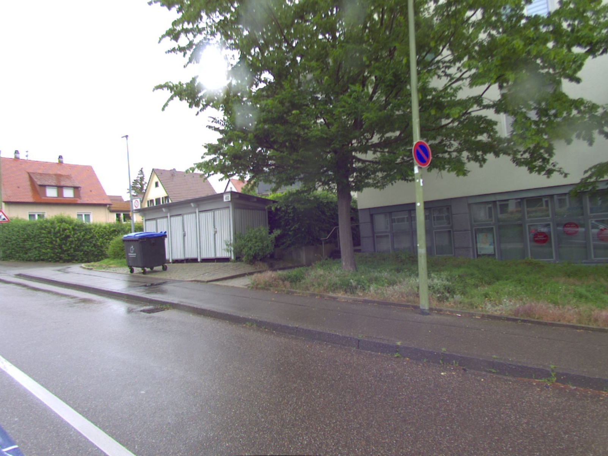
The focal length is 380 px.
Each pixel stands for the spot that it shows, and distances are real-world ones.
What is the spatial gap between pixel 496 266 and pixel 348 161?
4097mm

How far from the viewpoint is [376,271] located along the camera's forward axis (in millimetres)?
8601

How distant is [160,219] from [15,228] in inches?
456

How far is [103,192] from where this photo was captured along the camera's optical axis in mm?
43997

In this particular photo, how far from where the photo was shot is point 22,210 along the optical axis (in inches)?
1432

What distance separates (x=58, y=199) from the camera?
128 ft

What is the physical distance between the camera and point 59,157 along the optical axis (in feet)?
142

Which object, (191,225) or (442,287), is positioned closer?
(442,287)

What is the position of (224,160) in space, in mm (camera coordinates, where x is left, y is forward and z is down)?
(2376, 11221, -1955)

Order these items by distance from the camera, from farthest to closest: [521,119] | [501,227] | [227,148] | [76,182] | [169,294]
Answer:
1. [76,182]
2. [169,294]
3. [501,227]
4. [227,148]
5. [521,119]

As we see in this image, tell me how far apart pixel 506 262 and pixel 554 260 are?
1659 millimetres

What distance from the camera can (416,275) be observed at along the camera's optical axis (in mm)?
8217

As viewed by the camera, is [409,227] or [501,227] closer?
[501,227]

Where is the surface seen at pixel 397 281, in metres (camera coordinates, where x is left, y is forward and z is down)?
(-1.83, 7.65, 1.03)

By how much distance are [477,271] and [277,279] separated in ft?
14.0

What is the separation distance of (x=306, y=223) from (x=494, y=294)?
768cm

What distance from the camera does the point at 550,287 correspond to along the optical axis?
6.56 m

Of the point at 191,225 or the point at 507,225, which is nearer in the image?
the point at 507,225

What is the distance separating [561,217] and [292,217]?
7.77 meters

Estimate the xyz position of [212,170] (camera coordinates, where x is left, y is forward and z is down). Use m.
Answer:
(2.57, 10.43, -1.56)

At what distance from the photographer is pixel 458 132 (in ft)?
29.6

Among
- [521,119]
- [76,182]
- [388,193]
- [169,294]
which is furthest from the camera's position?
[76,182]

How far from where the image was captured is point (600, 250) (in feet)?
32.7
